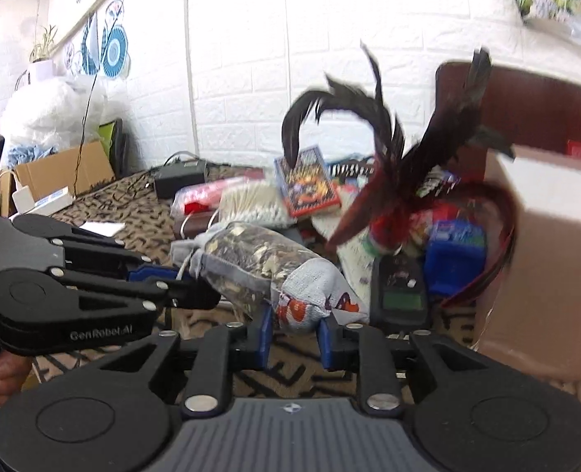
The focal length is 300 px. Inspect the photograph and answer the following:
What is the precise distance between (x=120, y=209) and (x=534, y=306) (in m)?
0.561

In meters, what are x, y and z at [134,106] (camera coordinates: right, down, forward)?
(-0.517, -0.430, 0.857)

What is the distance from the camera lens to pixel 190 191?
0.376 meters

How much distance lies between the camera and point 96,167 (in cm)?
75.9

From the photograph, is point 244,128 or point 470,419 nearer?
point 470,419

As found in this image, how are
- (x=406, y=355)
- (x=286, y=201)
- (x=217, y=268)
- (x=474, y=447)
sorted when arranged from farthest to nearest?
(x=286, y=201) > (x=217, y=268) > (x=406, y=355) > (x=474, y=447)

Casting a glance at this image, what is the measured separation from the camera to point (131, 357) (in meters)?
0.070

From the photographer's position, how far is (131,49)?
0.768m

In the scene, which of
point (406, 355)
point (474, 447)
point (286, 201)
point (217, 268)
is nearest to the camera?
point (474, 447)

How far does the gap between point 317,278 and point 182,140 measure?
79.9 cm

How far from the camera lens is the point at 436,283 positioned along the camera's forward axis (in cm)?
22.9

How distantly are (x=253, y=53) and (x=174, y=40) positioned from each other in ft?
0.944

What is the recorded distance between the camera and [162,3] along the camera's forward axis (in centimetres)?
64.2

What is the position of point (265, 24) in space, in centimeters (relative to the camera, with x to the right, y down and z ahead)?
(-5.4, -45.2, 54.1)

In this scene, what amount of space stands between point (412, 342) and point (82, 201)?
67.9cm

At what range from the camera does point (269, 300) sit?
123 mm

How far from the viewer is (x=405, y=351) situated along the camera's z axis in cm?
7.9

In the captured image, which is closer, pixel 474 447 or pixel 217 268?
pixel 474 447

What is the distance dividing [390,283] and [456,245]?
0.199 ft

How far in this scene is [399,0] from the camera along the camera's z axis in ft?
1.299

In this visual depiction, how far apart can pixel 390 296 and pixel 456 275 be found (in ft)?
0.203

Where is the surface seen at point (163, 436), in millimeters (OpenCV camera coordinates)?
(-23, 35, 42)

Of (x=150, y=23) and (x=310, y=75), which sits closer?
(x=310, y=75)
